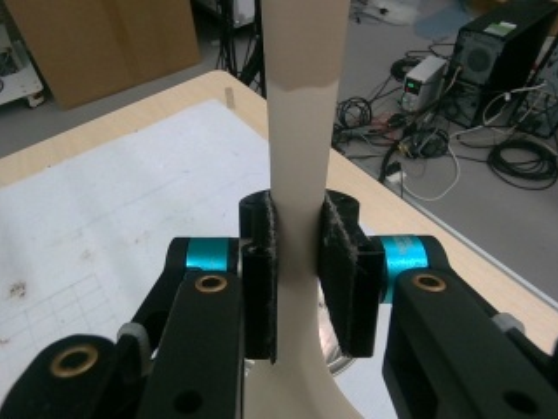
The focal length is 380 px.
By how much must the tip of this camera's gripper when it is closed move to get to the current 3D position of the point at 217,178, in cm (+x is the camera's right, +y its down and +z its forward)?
(-8.0, -4.7, 35.7)

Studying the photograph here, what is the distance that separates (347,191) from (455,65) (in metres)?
1.263

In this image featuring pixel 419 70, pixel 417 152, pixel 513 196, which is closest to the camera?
pixel 513 196

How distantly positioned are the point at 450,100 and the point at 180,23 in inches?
50.15

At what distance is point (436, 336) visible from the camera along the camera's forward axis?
0.058m

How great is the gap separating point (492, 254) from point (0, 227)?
4.026 ft

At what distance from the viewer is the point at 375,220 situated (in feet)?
1.393

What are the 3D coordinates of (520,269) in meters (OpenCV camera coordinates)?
(0.699, 0.175, 1.136)

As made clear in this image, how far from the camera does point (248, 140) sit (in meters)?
0.519

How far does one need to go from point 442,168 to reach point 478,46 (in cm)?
43.2

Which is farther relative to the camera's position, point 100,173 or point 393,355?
point 100,173

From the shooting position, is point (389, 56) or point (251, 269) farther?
point (389, 56)

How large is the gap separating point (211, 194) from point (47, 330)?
220 mm

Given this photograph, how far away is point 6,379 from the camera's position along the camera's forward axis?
0.311 m

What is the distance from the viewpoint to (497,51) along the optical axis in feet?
4.304

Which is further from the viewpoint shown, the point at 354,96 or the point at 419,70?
the point at 354,96

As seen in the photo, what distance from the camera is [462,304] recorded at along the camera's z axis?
6.5 centimetres

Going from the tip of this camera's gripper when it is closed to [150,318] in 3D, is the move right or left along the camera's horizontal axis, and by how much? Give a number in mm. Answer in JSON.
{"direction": "left", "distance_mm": 26}

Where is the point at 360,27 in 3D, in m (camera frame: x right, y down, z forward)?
(0.466, -1.056, 2.218)

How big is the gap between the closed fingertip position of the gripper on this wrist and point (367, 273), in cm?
3.8

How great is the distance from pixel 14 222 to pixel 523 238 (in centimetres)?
132.0

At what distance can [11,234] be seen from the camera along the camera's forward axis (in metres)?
0.419

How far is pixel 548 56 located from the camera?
131.4 centimetres

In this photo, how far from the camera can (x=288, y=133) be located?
0.296ft

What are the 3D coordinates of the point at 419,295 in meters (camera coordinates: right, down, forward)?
(0.024, 0.015, 0.067)

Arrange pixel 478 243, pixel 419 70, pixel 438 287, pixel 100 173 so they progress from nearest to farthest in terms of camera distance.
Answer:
1. pixel 438 287
2. pixel 100 173
3. pixel 478 243
4. pixel 419 70

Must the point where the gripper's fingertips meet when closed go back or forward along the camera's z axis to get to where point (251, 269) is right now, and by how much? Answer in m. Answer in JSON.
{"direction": "back", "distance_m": 0.035}
